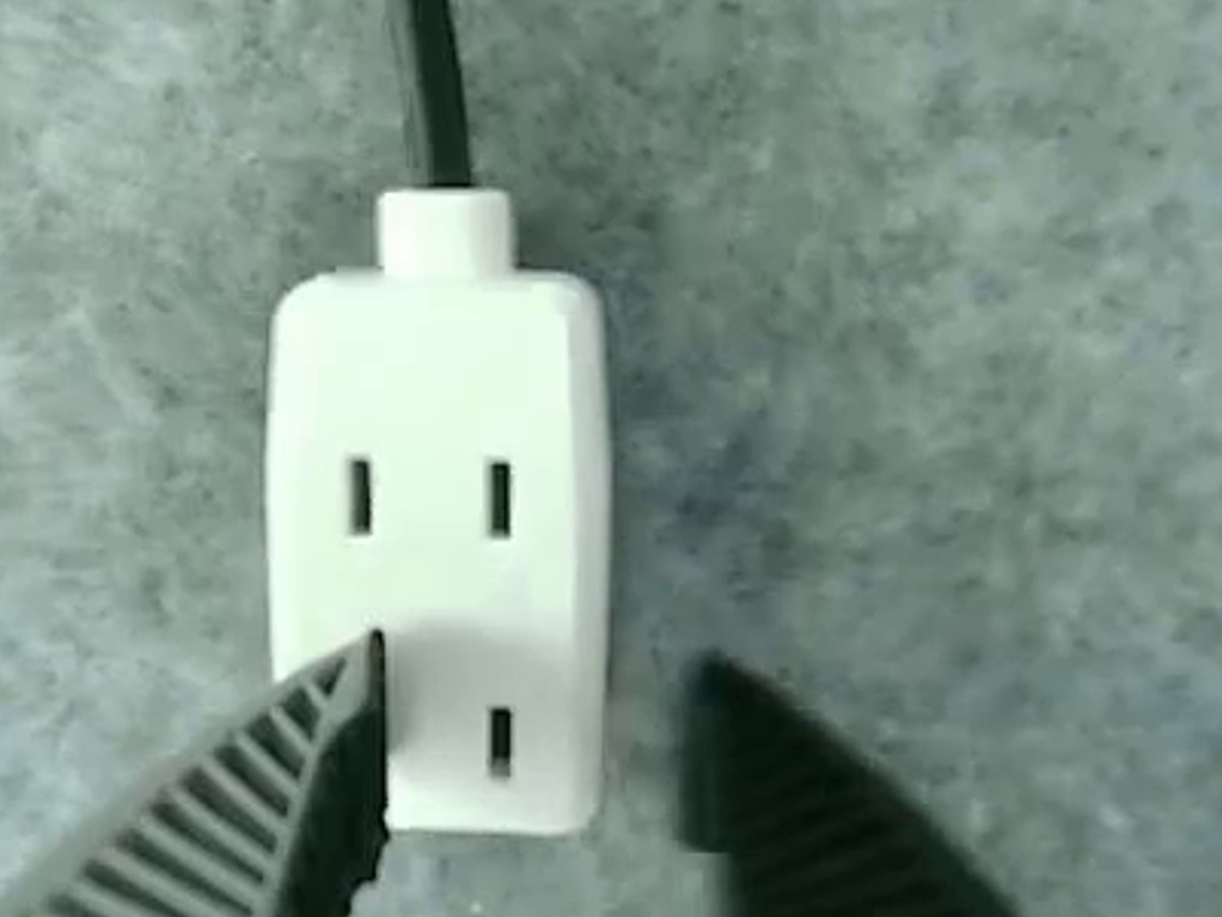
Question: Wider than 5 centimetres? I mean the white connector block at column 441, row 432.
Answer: No.

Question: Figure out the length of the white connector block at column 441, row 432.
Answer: 5.0 centimetres.

